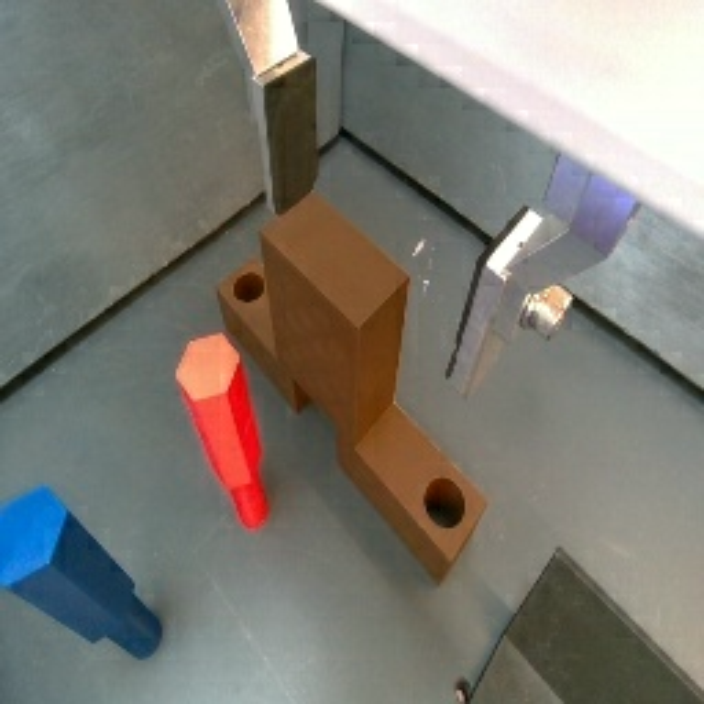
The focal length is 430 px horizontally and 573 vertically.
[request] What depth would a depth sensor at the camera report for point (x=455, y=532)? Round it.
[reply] 20 cm
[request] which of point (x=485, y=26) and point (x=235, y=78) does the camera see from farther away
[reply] Point (x=235, y=78)
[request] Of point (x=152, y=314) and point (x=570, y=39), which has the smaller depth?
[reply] Point (x=570, y=39)
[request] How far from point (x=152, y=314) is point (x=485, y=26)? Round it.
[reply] 27 cm
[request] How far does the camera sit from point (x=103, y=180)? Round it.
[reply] 28 cm
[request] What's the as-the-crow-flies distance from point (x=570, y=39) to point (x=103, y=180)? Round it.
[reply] 30 cm
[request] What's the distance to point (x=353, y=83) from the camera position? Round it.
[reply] 39 cm
